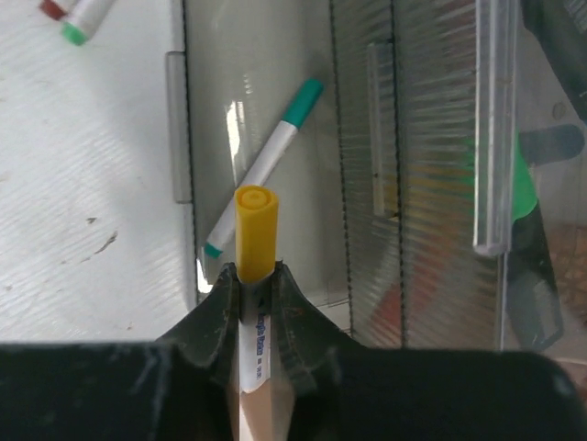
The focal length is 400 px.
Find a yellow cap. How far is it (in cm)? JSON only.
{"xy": [254, 231], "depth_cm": 11.1}
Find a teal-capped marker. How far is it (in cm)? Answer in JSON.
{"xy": [266, 165], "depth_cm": 23.5}
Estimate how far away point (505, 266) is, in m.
0.11
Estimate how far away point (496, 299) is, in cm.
11.9
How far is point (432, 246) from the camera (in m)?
0.14
